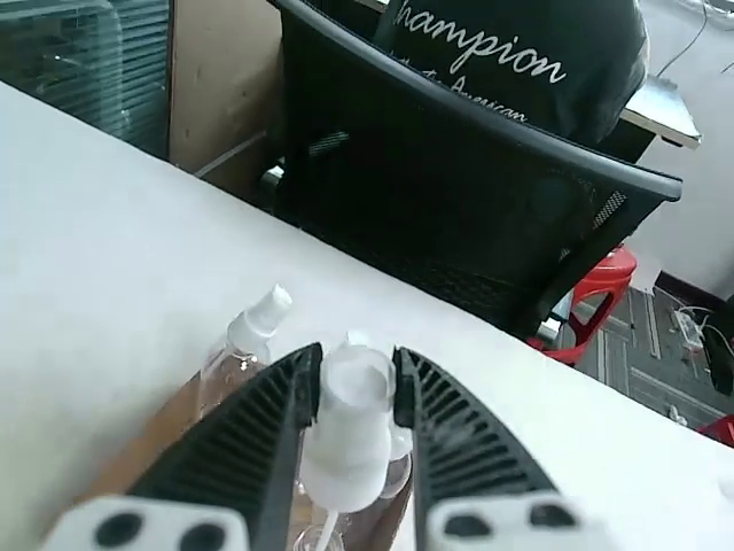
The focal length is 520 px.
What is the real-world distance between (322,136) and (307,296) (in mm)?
277

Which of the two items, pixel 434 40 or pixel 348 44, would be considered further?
pixel 434 40

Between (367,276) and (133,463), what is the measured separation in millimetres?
310

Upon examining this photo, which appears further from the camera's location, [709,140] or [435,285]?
[709,140]

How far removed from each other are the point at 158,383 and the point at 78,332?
7.9cm

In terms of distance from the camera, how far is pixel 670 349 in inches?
82.77

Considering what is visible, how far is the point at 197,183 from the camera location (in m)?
0.601

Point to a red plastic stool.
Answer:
(607, 279)

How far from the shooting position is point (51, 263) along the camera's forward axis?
451 millimetres

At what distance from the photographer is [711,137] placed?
2.268 meters

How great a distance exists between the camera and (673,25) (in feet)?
7.087

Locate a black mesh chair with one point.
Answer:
(459,207)

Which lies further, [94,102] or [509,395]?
[94,102]

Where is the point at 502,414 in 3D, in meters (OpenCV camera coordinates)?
(0.118, 0.131, 0.487)

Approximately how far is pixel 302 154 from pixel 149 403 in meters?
0.458

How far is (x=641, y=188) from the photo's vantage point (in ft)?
1.801

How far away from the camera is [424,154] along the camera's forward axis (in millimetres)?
646

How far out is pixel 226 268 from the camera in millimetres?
515

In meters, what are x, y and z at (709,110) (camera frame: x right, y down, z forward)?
(1.436, -0.713, 2.238)
